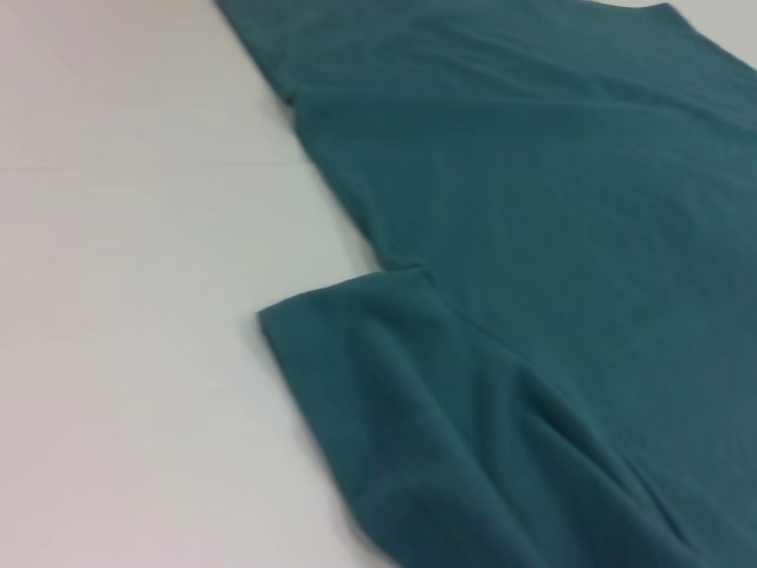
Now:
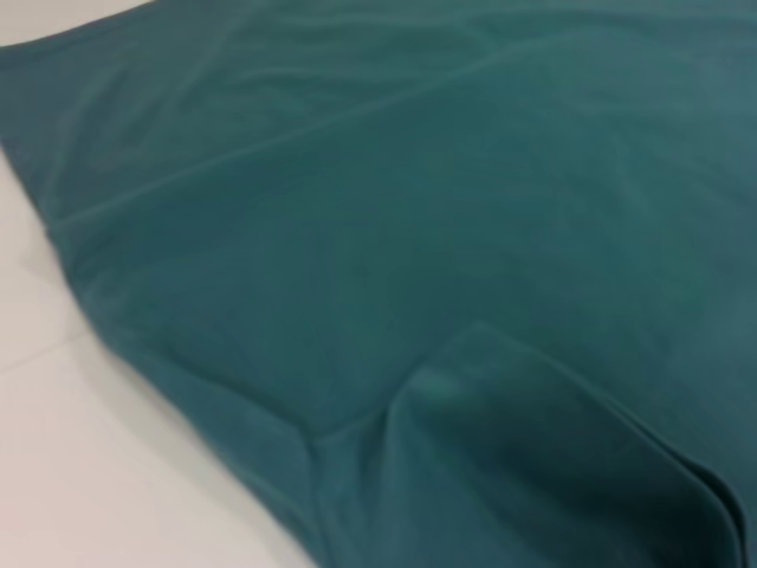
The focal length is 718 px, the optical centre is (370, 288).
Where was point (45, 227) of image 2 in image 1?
[275, 91]
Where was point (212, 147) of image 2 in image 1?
[398, 85]
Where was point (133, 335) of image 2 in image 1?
[344, 174]
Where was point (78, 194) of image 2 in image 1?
[301, 79]
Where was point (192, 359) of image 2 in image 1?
[386, 200]
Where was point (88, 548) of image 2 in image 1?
[318, 274]
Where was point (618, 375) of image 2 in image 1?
[672, 301]
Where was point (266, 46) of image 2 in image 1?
[439, 38]
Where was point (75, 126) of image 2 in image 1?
[294, 36]
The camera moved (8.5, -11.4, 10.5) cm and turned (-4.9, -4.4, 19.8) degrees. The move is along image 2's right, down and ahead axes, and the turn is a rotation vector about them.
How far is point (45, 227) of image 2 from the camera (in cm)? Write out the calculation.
In image 1: (275, 91)
Lens distortion: small
With the camera's turn undone = (275, 91) rotated by (4.9, 4.4, -19.8) degrees = (255, 63)
Disparity in x = 255 − 45 = 210 px
Pixels from centre = 255 − 370 = -115 px
Depth = (focal length × move right − pixels from centre × move ahead) ÷ disparity = (718 × 8.5 − (-115) × 10.5) ÷ 210 = (6103 − (-1207.5)) ÷ 210 = 7310.5 ÷ 210 = 34.8 cm
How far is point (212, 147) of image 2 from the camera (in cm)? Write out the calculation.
In image 1: (398, 85)
Lens distortion: small
With the camera's turn undone = (398, 85) rotated by (4.9, 4.4, -19.8) degrees = (370, 11)
Disparity in x = 370 − 212 = 158 px
Pixels from centre = 370 − 370 = 0 px
Depth = (focal length × move right − pixels from centre × move ahead) ÷ disparity = (718 × 8.5 − 0 × 10.5) ÷ 158 = (6103 − 0) ÷ 158 = 6103 ÷ 158 = 38.6 cm
